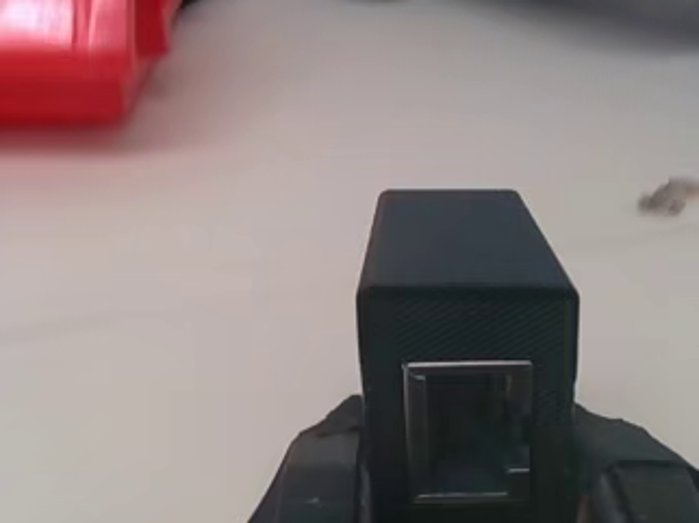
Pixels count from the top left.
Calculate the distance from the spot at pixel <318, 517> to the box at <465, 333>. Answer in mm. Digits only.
21
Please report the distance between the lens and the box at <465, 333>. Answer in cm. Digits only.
8
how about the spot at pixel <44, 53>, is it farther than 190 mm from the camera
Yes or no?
Yes.
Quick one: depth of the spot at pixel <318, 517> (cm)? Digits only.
7
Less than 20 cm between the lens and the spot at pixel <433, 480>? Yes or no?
Yes.
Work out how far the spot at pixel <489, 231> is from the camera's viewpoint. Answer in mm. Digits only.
94
